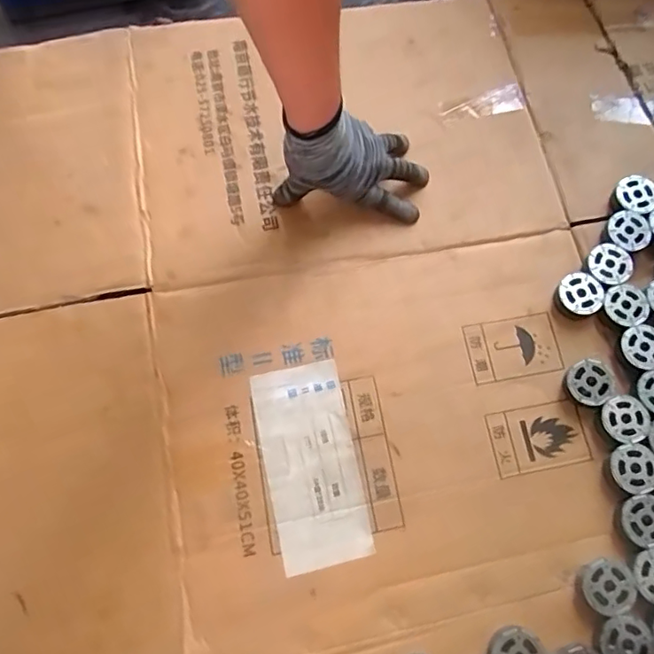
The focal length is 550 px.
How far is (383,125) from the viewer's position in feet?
2.68

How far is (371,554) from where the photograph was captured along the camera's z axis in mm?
531

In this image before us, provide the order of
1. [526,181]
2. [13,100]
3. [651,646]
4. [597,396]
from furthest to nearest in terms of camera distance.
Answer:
[13,100], [526,181], [597,396], [651,646]

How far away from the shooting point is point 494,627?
1.597ft

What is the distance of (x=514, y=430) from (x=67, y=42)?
75.0cm

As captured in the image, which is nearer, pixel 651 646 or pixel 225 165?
pixel 651 646

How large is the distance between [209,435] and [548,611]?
1.250ft

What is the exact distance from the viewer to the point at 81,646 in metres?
0.52

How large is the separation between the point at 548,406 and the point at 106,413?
18.39 inches

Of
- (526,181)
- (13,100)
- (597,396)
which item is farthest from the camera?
(13,100)

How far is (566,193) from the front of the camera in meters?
0.68

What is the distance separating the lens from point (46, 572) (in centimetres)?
53.9

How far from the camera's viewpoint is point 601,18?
787mm

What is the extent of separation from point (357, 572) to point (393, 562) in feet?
0.12

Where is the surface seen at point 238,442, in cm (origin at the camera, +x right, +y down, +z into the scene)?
(-8.8, 12.1, 57.6)

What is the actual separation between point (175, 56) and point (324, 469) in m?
0.58

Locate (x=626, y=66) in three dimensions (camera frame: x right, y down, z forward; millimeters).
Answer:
(424, -366, 757)

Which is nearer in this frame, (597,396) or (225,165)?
(597,396)

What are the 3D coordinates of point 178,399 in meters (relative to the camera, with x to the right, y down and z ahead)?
(-0.152, 0.078, 0.599)

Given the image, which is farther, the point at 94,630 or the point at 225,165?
the point at 225,165

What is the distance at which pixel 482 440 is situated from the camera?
0.57m

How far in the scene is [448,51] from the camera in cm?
79.3

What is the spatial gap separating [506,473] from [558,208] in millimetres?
339
